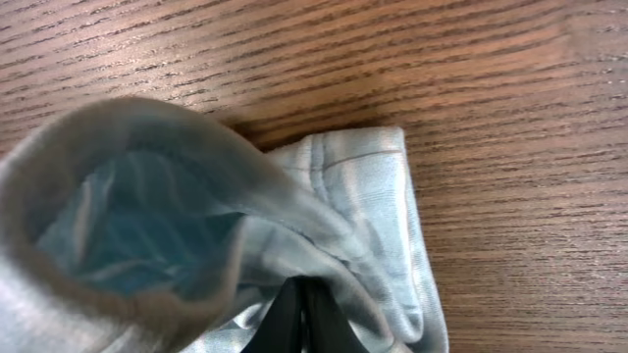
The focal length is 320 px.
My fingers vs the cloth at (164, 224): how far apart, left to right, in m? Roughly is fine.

Left by 0.04 meters

